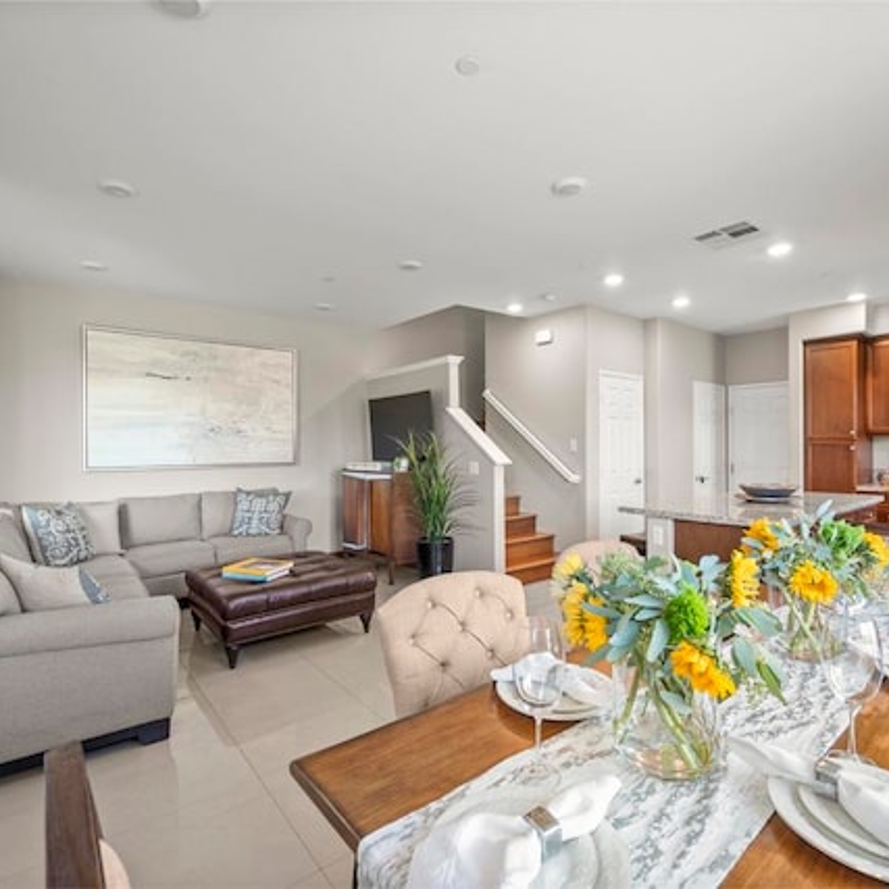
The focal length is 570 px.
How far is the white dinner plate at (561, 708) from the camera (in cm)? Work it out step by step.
Edge pixels: (492, 685), (602, 709)
True size ≈ 23.8 cm
Size in pixels = sqrt((602 - 492)^2 + (709 - 685)^2) = 113 px
Depth = focal length * true size / size in pixels = 570 * 23.8 / 113 = 120.1 cm
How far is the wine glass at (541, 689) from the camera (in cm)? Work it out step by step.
Edge pixels: (551, 622), (534, 744)
True size ≈ 22.1 cm
Size in pixels = sqrt((551 - 534)^2 + (744 - 622)^2) = 123 px
Depth = focal length * true size / size in pixels = 570 * 22.1 / 123 = 102.4 cm
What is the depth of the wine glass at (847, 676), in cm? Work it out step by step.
Edge pixels: (851, 612), (851, 760)
True size ≈ 26.7 cm
Size in pixels = 760 - 612 = 148 px
Depth = focal length * true size / size in pixels = 570 * 26.7 / 148 = 102.8 cm
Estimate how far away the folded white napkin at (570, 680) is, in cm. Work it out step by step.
Edge pixels: (491, 671), (611, 684)
True size ≈ 27.5 cm
Size in pixels = sqrt((611 - 491)^2 + (684 - 671)^2) = 121 px
Depth = focal length * true size / size in pixels = 570 * 27.5 / 121 = 129.5 cm
